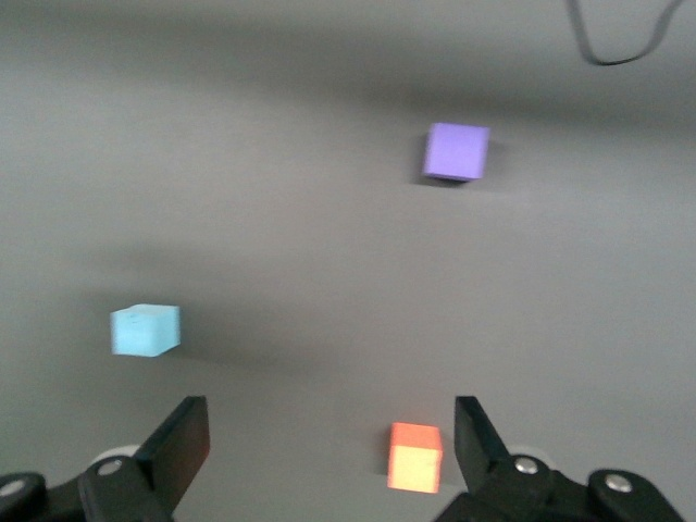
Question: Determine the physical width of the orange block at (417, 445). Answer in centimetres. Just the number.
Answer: 6.7

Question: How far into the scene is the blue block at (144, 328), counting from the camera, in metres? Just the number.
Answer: 0.572

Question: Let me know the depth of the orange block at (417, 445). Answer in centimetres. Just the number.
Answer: 55.8

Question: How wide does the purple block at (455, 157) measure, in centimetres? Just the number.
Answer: 6.9

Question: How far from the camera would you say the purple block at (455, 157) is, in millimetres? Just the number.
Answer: 500

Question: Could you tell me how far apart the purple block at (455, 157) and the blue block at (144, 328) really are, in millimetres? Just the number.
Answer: 466

